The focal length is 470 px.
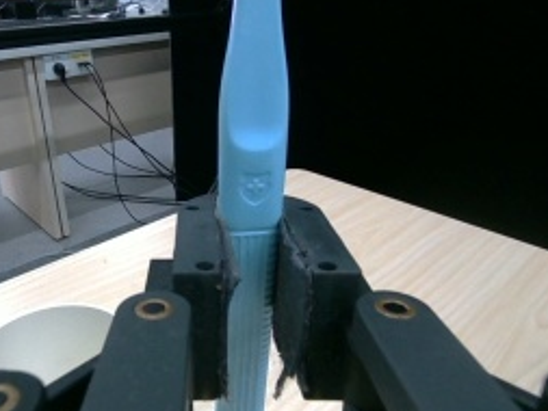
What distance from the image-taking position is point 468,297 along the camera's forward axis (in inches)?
16.32

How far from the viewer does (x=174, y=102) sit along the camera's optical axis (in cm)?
139.3

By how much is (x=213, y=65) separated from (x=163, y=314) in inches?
53.43

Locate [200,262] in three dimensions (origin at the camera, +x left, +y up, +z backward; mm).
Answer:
(12, -10, -78)

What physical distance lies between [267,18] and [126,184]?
1.957 meters

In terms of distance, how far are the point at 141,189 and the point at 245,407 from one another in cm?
189.7

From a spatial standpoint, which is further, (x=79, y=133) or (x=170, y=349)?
(x=79, y=133)

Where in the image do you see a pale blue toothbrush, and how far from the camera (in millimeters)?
(252, 148), 83 millimeters

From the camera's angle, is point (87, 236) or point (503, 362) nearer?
point (503, 362)

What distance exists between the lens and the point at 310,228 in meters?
0.092

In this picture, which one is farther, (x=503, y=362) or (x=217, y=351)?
(x=503, y=362)

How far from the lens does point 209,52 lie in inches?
52.28

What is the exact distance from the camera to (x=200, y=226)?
0.091 meters

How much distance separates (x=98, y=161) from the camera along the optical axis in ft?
6.577

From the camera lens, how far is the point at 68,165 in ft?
6.466

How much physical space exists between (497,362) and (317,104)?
2.961ft

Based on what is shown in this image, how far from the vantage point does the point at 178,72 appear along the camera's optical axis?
1349 millimetres

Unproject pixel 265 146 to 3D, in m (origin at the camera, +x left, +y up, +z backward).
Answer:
(0.002, 0.010, -0.083)
